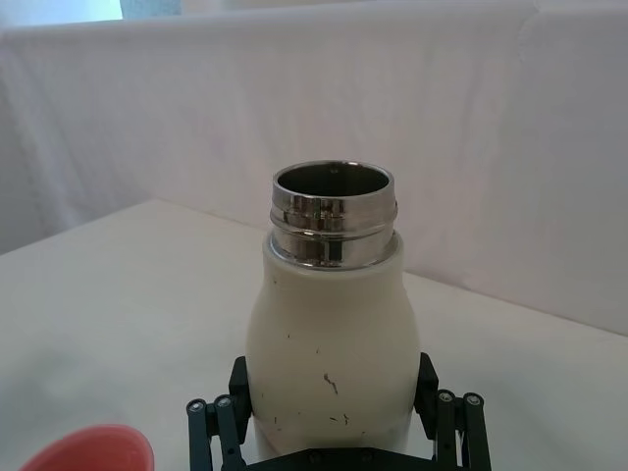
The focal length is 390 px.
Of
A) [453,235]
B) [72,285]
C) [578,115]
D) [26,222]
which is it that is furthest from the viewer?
[26,222]

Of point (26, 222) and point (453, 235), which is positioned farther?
point (26, 222)

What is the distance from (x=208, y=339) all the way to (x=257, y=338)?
0.899 ft

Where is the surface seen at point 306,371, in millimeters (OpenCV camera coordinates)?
(-4, 44, 130)

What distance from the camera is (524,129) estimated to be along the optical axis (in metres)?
0.352

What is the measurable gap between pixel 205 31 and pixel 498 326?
1.660 feet

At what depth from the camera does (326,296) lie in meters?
0.122

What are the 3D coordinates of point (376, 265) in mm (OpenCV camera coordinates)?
(19, 7, 122)

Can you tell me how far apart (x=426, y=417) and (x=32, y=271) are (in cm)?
56.6

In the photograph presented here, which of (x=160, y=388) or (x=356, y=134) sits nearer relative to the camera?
(x=160, y=388)

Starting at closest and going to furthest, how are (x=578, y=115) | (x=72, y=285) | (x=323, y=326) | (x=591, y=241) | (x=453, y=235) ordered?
(x=323, y=326) < (x=578, y=115) < (x=591, y=241) < (x=453, y=235) < (x=72, y=285)

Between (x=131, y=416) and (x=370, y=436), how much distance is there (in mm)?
249

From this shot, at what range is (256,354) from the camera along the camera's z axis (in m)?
0.141

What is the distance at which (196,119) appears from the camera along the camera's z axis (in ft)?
1.900

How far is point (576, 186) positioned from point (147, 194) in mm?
681

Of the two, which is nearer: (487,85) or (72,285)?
(487,85)

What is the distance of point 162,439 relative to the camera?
0.948 feet

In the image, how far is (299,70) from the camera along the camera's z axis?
45.4 cm

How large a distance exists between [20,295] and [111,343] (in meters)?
0.180

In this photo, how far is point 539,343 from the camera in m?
0.377

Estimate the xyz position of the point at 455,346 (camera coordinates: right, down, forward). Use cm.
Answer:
(13.5, 10.3, 37.6)

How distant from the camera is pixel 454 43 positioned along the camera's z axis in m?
0.355

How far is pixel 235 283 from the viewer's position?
486 mm
